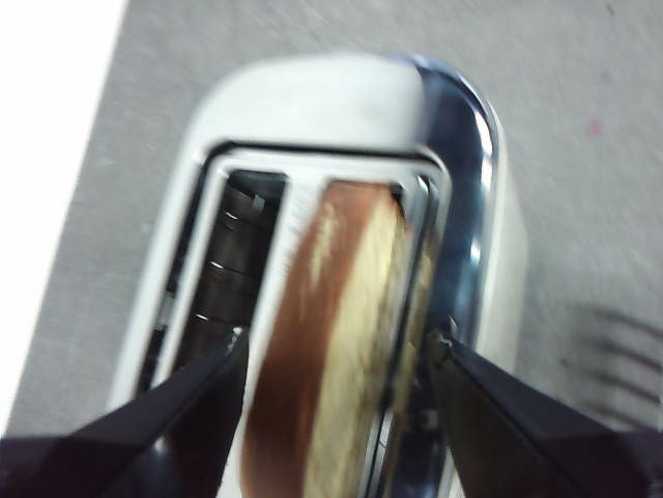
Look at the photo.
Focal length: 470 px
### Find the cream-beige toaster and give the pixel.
x=312, y=104

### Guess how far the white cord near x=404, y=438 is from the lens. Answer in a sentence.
I can't answer that: there isn't a white cord in the photo.

